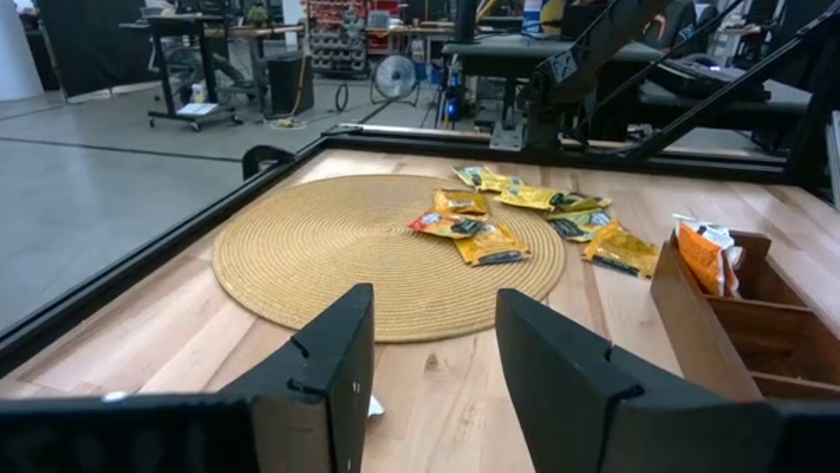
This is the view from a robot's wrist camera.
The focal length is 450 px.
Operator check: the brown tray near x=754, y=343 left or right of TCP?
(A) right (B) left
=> A
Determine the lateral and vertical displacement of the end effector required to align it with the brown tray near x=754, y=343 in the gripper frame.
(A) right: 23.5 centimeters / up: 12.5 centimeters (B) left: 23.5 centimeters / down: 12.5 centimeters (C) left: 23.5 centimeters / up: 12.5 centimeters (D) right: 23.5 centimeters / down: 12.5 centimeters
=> D
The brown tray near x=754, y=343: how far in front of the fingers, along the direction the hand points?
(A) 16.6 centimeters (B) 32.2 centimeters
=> A
